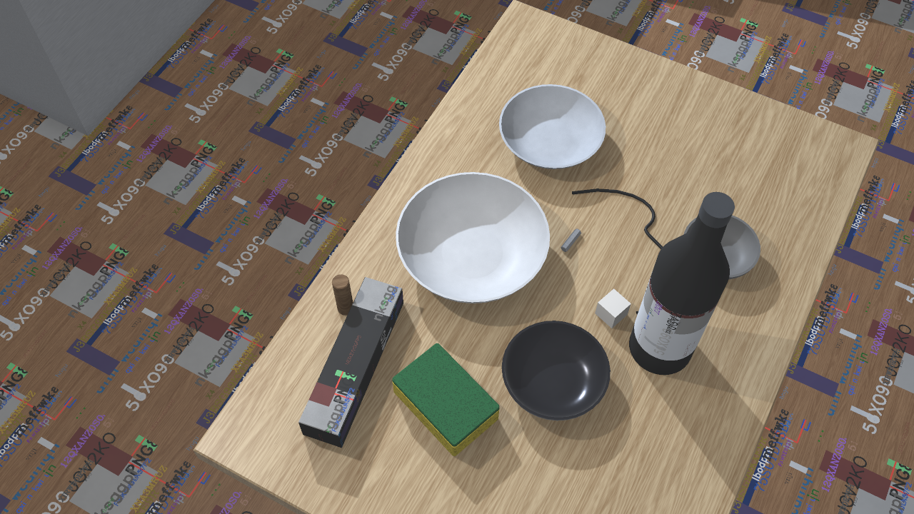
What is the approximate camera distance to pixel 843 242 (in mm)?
2223

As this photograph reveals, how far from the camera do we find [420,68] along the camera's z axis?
8.166 ft

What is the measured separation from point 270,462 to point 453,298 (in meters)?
0.28

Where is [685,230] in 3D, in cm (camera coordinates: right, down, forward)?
(28.6, -3.4, 123.2)

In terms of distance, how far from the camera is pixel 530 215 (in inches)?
48.96

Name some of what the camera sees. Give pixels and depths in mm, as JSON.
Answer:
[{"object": "cube", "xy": [613, 308], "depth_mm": 1174}]

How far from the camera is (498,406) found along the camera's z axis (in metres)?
1.10

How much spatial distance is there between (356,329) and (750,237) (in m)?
0.51

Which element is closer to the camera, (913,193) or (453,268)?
(453,268)

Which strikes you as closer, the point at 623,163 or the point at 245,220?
the point at 623,163

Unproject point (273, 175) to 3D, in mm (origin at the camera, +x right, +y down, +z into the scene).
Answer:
(-432, -193, 2314)

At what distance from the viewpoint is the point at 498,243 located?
1.25 m

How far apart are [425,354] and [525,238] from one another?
8.42 inches

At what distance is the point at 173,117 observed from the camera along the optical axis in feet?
7.88

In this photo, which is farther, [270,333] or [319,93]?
[319,93]

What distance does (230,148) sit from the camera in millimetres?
2354

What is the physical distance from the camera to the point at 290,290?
215.3 centimetres

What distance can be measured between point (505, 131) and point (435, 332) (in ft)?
1.00
